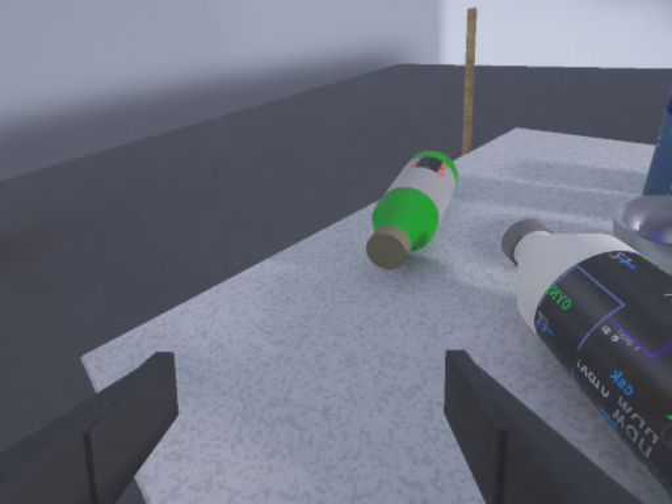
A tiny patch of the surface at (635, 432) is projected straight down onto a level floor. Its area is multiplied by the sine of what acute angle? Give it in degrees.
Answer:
1°
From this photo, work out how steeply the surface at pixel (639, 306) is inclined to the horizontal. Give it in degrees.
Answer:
22°
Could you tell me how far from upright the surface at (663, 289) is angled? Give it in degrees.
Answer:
87°
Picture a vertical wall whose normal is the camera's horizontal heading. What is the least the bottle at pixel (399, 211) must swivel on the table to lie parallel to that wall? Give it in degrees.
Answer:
66°
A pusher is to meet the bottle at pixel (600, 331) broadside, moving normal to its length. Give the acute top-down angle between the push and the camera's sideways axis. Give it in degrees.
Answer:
4°
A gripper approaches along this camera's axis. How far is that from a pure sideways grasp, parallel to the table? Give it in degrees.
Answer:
32°
